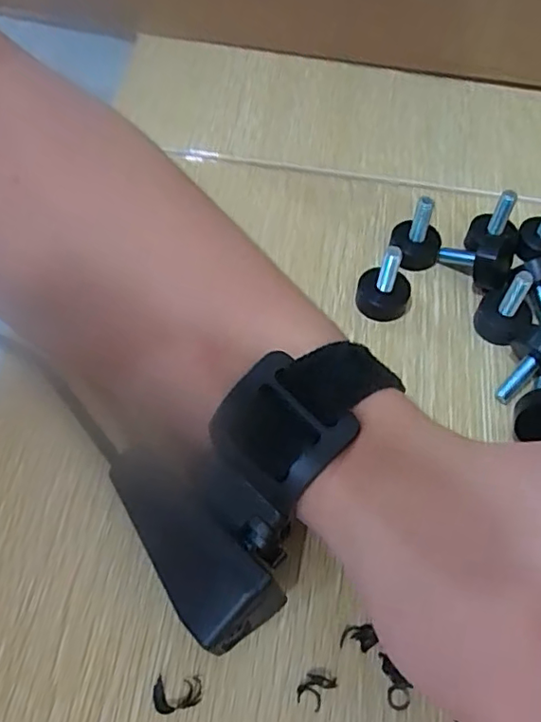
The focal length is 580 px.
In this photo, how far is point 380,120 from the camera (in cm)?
36.1

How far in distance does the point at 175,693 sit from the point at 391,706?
0.236 feet

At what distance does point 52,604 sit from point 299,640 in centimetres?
8.6

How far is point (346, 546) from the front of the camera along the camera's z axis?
15.1cm

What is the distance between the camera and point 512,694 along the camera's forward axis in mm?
106

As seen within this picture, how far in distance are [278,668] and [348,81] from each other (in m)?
0.35

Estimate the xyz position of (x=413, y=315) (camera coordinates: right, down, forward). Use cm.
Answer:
(6.9, -1.9, 27.5)

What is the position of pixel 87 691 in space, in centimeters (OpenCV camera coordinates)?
(-5.9, 10.9, 18.3)

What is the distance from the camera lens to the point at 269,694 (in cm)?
18.1

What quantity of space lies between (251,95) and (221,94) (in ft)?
0.06

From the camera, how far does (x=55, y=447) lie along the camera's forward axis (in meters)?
0.23

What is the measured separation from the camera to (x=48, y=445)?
0.23 m

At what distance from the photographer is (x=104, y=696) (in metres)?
0.18

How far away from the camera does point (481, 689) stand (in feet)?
0.36

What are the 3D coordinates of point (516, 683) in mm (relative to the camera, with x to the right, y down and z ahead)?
(50, 65, 106)

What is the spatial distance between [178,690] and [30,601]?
0.06 metres

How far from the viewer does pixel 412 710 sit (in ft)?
0.58
